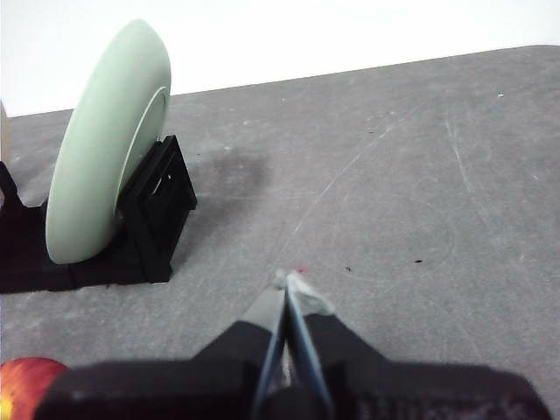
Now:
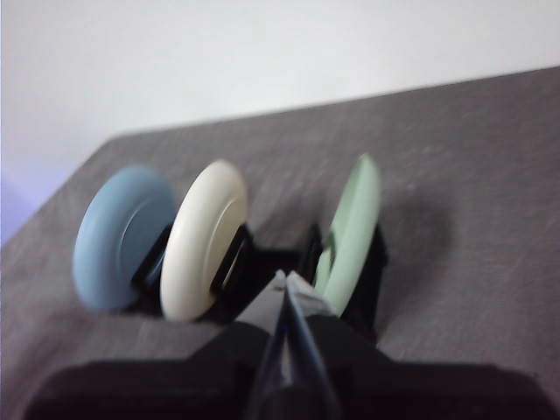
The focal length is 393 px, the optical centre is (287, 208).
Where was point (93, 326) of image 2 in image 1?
out of view
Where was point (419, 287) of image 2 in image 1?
[228, 220]
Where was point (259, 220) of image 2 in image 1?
[43, 190]
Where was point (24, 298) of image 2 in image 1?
out of view
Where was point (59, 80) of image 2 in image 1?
out of view
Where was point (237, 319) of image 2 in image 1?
on the gripper
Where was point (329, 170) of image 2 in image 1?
hidden
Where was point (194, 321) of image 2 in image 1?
out of view
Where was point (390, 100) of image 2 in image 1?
[215, 94]
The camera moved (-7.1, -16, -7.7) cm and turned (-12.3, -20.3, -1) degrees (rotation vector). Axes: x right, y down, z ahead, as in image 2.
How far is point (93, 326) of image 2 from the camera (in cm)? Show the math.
In image 1: out of view, so can't triangulate
Depth: about 58.3 cm
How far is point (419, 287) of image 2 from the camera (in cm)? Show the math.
In image 1: (228, 220)
Lens distortion: small
Corrected for the turn = (228, 220) rotated by (12.3, 20.3, 1) degrees = (370, 134)
Disparity in y = 134 - 287 = -153 px
Pixels from centre = 134 - 208 = -74 px
Depth = (focal length * move down - pixels from centre * move ahead) / disparity = (393 * (-16) - (-74) * (-7.7)) / (-153) = (-6288 - 569.8) / (-153) = -6857.8 / (-153) = 44.8 cm
